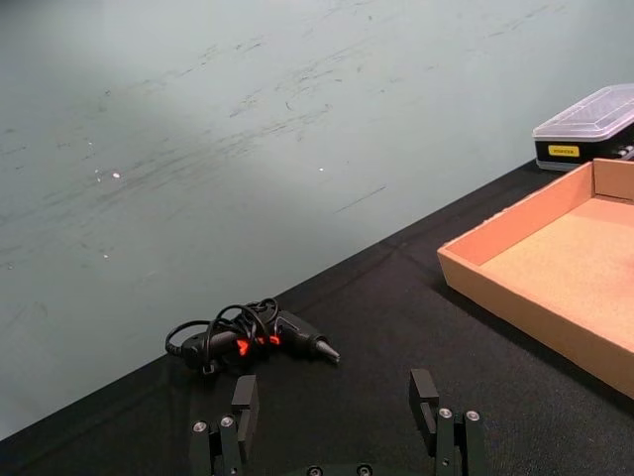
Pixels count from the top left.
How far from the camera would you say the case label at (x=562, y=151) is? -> 46.1 cm
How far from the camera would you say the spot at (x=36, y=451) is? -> 37.0 cm
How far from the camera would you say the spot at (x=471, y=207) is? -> 47.7 cm
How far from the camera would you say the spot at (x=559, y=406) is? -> 22.8 cm
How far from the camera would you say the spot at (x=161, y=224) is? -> 66.9 cm
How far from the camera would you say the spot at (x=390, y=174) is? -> 77.3 cm
